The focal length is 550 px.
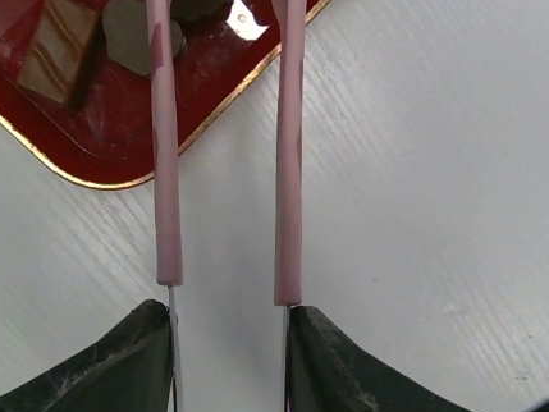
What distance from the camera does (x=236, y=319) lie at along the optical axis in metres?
0.219

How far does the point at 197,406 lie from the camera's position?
0.225 meters

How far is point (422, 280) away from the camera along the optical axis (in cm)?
22.4

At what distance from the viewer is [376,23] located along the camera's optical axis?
0.205 m

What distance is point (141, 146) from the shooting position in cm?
20.0

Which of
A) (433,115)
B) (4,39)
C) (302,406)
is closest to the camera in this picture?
(302,406)

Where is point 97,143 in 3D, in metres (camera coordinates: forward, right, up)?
(0.199, -0.065, 0.023)

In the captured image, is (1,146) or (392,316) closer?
(1,146)

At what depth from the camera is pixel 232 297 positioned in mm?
218

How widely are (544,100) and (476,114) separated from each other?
0.026 meters

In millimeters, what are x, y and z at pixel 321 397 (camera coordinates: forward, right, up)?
(87, 7, -31)

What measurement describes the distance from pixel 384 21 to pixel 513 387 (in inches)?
6.28

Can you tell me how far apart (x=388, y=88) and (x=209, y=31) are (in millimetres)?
68

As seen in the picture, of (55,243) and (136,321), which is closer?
(136,321)

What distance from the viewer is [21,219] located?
0.670ft

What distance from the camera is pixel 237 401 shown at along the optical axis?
0.226m

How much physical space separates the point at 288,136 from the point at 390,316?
10.8cm

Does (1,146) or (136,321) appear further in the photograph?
(1,146)

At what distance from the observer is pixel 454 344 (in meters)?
0.230

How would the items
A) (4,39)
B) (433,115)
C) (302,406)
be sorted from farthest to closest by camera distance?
(433,115)
(4,39)
(302,406)

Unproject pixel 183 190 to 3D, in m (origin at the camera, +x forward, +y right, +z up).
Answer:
(0.208, -0.035, 0.006)

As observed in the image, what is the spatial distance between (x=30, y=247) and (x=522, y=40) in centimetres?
20.0
